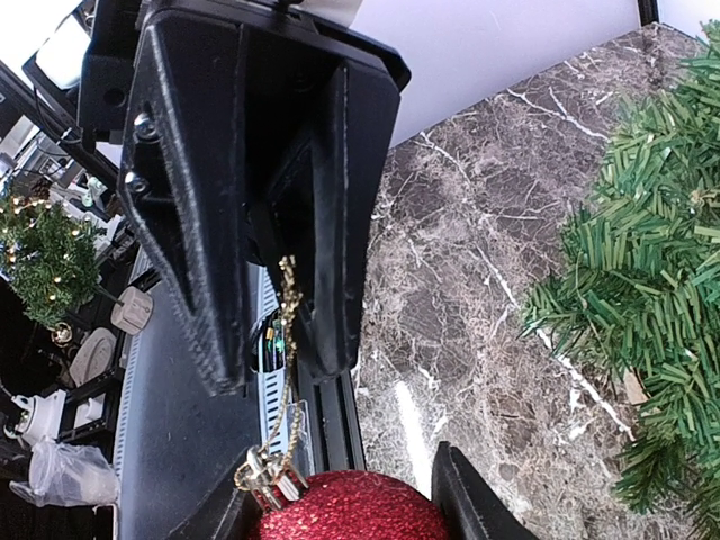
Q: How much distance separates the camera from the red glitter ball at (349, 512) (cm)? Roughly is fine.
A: Around 6 cm.
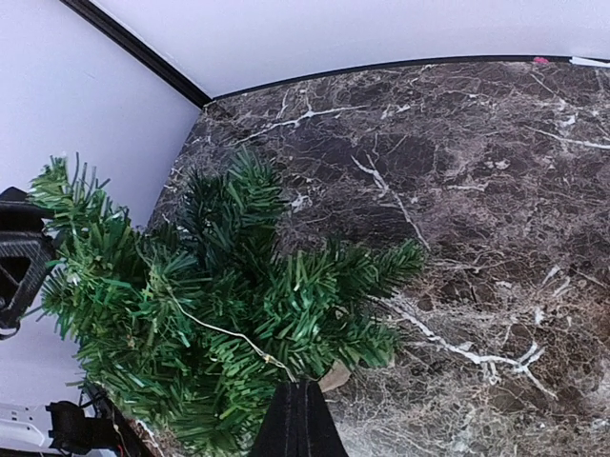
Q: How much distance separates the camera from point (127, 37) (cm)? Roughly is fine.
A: Around 58 cm.
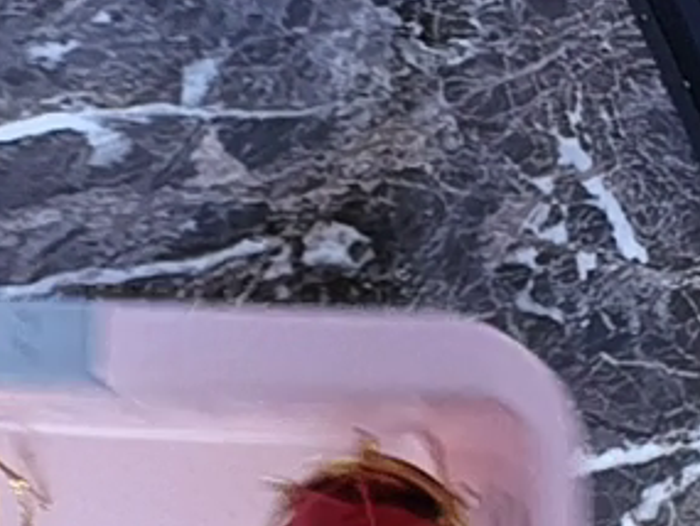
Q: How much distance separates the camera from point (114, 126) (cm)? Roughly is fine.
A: Around 21 cm.
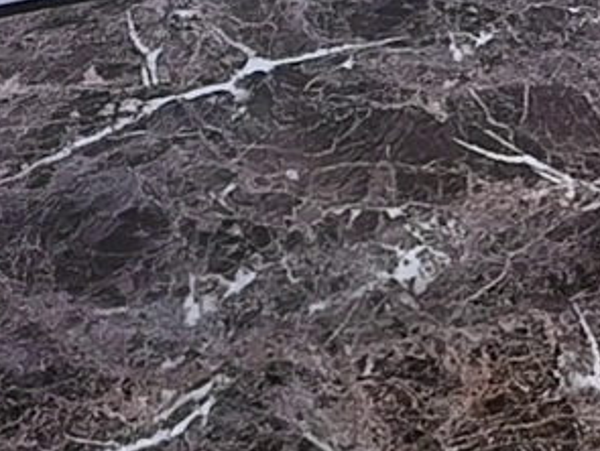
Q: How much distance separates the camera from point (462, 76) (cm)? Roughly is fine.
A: Around 44 cm.
